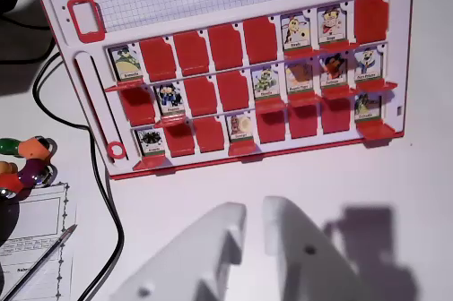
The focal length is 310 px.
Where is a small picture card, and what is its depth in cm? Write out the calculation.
Pixel: (295, 26)
Edge pixels: (281, 32), (308, 30)
Apparent size = sqrt((308 - 281)**2 + (32 - 30)**2) = 27 px
True size ~ 2.4 cm
Depth = focal length * true size / apparent size = 310 * 2.4 / 27 = 27.6 cm
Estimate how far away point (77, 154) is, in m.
0.362
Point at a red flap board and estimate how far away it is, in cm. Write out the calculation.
Pixel: (223, 37)
Edge pixels: (210, 49), (240, 43)
Apparent size = sqrt((240 - 210)**2 + (49 - 43)**2) = 31 px
True size ~ 2.7 cm
Depth = focal length * true size / apparent size = 310 * 2.7 / 31 = 27.0 cm
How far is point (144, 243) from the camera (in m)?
0.318
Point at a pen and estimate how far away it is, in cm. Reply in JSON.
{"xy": [50, 252], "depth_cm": 32.7}
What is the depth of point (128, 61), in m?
0.285
